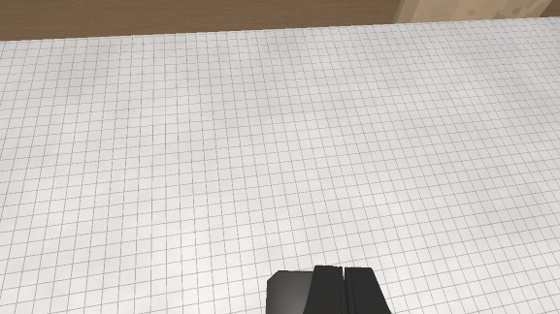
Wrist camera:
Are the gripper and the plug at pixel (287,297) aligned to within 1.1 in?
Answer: no
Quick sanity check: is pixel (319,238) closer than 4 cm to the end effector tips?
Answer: no
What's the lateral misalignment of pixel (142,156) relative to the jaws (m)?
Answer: left: 0.127
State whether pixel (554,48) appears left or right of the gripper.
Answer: right
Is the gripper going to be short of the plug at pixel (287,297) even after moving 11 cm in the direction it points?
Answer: no
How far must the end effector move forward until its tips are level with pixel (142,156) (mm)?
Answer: 113
